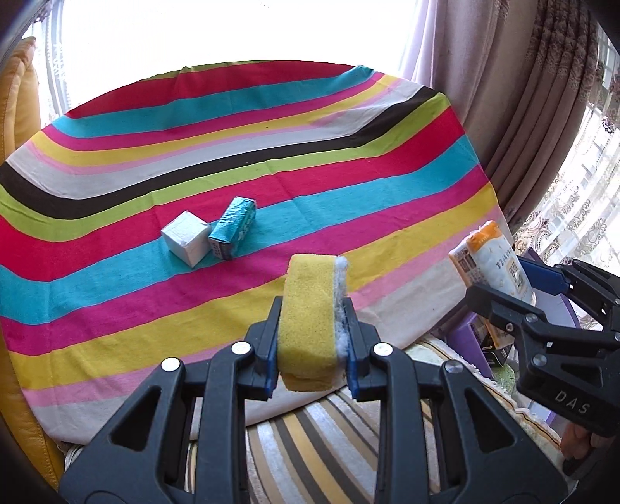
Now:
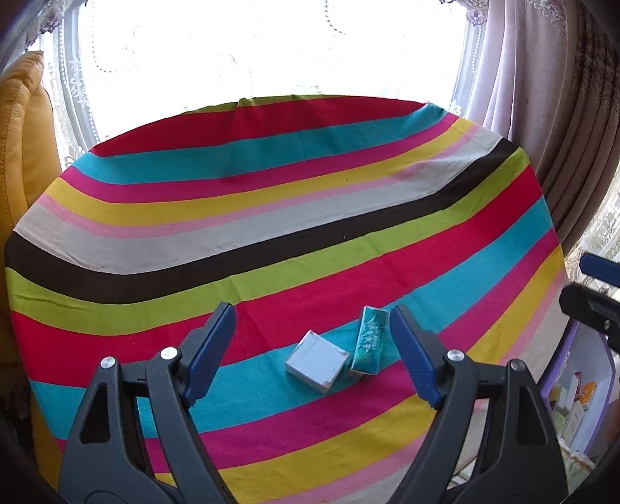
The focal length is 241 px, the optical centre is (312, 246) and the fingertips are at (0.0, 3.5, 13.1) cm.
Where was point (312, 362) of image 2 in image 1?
[180, 230]
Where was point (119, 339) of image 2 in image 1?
[65, 243]
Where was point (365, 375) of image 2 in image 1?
[221, 245]
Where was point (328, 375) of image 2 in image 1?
[188, 238]
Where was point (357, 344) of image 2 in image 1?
[219, 220]
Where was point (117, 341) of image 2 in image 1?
[64, 245]
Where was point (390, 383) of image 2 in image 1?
[252, 265]
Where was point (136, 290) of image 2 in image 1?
[85, 209]
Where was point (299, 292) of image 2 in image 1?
[197, 197]
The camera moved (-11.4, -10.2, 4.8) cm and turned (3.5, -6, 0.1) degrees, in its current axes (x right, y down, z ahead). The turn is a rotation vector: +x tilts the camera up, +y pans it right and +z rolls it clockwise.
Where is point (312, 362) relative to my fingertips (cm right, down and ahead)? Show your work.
In image 1: (180, 230)
Lens distortion: too large to triangulate
Estimated depth ≈ 18.9 cm
Right of the camera ≈ 0.0 cm
Down from the camera ≈ 9.9 cm
Offset = (right, down, depth) - fingertips = (0.0, 9.9, 18.9) - (0.0, 3.5, 13.1) = (0.0, 6.4, 5.8) cm
Between the fingers? no
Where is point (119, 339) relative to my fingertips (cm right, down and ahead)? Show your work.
In image 1: (65, 243)
Lens distortion: too large to triangulate
Estimated depth ≈ 20.4 cm
Right of the camera ≈ -23.4 cm
Down from the camera ≈ 11.3 cm
Offset = (right, down, depth) - fingertips = (-23.4, 11.3, 20.4) - (0.0, 3.5, 13.1) = (-23.4, 7.8, 7.3) cm
Between the fingers? no
